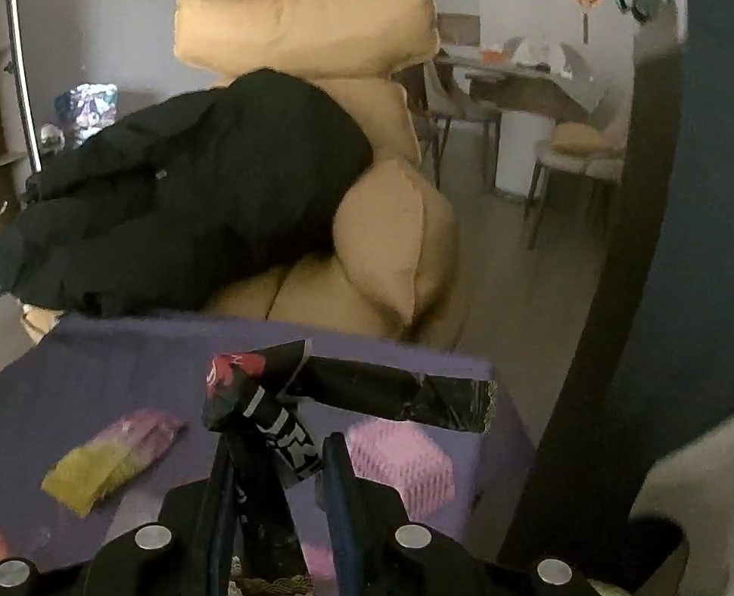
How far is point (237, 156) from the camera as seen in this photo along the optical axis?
72.5 centimetres

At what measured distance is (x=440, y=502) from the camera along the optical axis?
0.32 m

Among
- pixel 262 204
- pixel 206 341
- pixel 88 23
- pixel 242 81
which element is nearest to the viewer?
pixel 206 341

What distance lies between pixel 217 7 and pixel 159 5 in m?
1.62

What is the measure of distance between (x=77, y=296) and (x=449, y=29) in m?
4.74

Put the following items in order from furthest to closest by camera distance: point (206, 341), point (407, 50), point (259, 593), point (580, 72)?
point (580, 72) > point (407, 50) > point (206, 341) > point (259, 593)

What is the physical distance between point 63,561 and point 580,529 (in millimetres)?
513

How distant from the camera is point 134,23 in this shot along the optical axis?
1953 mm

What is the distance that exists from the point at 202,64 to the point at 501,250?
155.2 centimetres

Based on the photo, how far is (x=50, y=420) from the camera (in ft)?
1.25

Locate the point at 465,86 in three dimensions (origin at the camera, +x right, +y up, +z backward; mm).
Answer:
(662, 1318, -2701)

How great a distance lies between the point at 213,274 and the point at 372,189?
26.6cm

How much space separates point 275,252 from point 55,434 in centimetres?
41.2

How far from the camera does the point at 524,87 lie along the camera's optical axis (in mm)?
2370

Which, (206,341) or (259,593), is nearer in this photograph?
(259,593)

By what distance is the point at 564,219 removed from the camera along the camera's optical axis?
2540mm

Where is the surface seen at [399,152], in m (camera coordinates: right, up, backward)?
(0.073, 0.297, -0.931)

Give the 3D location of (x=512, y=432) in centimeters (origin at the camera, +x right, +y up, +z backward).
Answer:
(16.9, -14.6, -49.9)

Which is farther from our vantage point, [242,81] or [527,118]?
[527,118]

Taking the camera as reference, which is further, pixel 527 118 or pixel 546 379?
pixel 527 118

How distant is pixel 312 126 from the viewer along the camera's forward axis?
0.76 meters

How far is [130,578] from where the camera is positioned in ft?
0.20

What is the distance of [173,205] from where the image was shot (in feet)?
2.16
